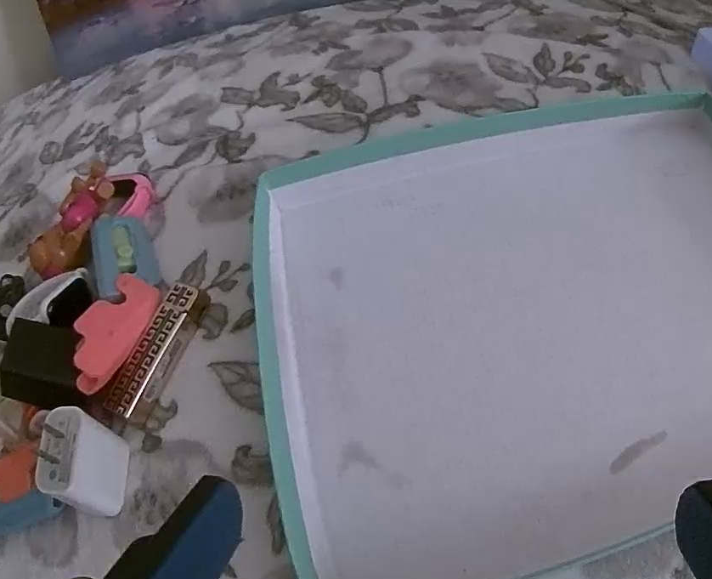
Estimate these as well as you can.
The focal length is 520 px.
- the tray at pixel (267, 340) depth value: 23.4 centimeters.
- viewer distance to the point at (703, 300): 22.1 centimeters.
- the point at (262, 289) distance from viewpoint: 25.2 centimeters.
- depth of the point at (649, 538): 17.0 centimeters.
- Euclidean distance the point at (19, 262) to the tray at pixel (267, 340): 26.9 centimeters.
- sensor-to-point at (77, 479) distance: 20.1 centimeters.
- the point at (499, 183) distance to camera: 28.9 centimeters.
- Euclidean the point at (77, 479)–the point at (703, 300): 31.2 centimeters.
